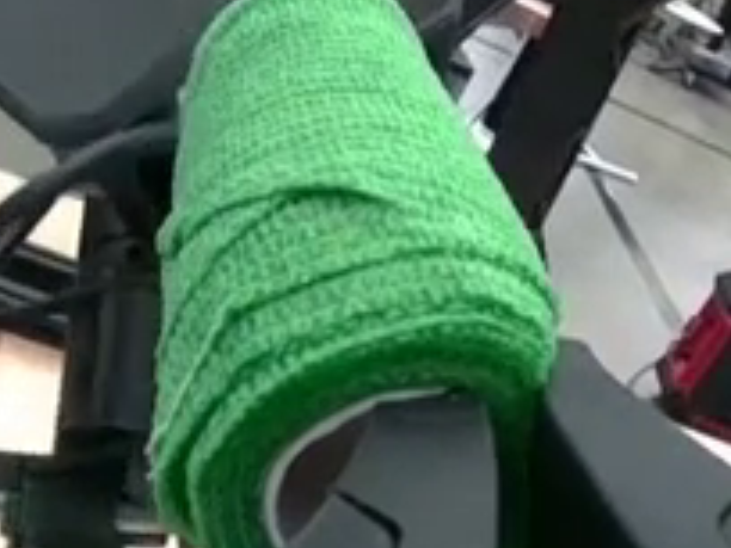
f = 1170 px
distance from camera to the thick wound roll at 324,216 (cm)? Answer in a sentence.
In camera coordinates, the thick wound roll at 324,216 has a depth of 10.4 cm.
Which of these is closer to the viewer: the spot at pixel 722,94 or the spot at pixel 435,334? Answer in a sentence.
Looking at the spot at pixel 722,94 and the spot at pixel 435,334, what sits nearer the lens is the spot at pixel 435,334.
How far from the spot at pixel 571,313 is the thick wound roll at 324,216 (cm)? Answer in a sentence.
The straight-line distance between the thick wound roll at 324,216 and the spot at pixel 571,313 is 297.7 cm.
